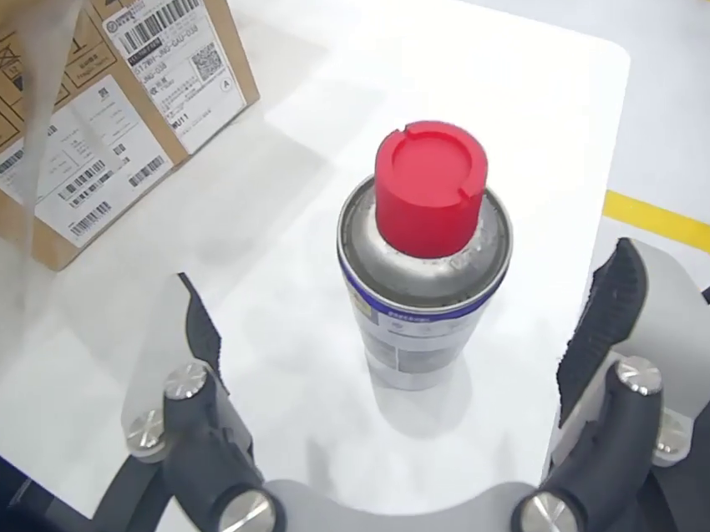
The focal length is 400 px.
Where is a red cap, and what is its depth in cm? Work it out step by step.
Location: (431, 184)
Endpoints: (431, 121), (431, 258)
Apparent size = 258 - 121 = 137 px
Physical size: about 4.2 cm
Depth = focal length * physical size / apparent size = 400 * 4.2 / 137 = 12.3 cm
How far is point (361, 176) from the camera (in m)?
0.352
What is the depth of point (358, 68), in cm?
42.0
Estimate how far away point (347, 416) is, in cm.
26.1
